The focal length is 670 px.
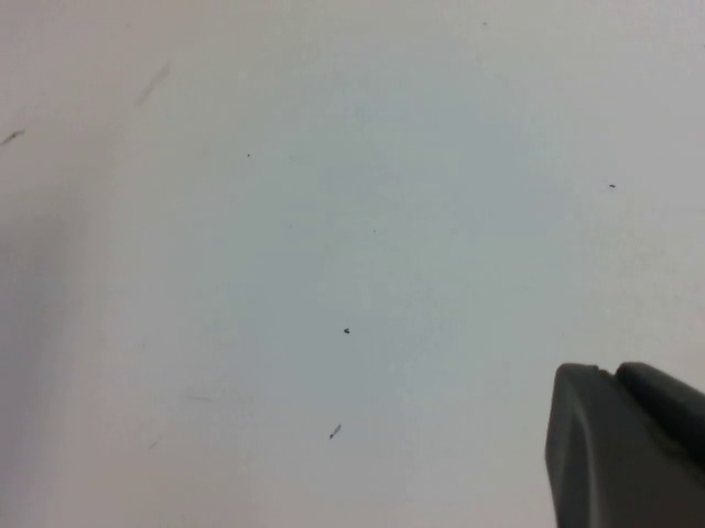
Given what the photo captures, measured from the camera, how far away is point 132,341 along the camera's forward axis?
0.325 meters

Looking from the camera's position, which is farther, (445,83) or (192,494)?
(445,83)

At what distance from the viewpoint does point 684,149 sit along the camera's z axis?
13.49 inches

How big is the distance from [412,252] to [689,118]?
0.165 meters

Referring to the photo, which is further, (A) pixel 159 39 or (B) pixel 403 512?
(A) pixel 159 39

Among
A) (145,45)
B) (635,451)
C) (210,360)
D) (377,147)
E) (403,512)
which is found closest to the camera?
(635,451)

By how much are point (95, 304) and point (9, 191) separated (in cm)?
12.2

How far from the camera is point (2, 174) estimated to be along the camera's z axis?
1.392ft

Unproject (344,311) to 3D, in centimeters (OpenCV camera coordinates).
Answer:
(-0.5, 1.9, 31.3)

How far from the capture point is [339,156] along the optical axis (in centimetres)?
38.3

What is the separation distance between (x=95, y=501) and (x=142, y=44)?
33.3 cm

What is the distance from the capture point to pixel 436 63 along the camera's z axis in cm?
42.2

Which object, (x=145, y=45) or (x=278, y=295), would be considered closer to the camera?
(x=278, y=295)

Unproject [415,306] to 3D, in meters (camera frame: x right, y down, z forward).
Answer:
(0.028, 0.017, 0.308)

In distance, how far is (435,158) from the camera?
36.9 centimetres

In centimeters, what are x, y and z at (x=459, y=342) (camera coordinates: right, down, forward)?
(4.5, 3.1, 29.1)

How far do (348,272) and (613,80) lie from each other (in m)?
0.193

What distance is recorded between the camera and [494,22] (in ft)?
1.439

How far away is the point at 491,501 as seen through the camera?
0.244 m

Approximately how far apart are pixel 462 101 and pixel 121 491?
0.903 ft

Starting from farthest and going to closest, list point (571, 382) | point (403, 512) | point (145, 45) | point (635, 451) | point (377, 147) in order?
point (145, 45)
point (377, 147)
point (403, 512)
point (571, 382)
point (635, 451)

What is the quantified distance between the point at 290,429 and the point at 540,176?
0.597 ft

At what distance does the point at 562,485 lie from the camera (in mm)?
109
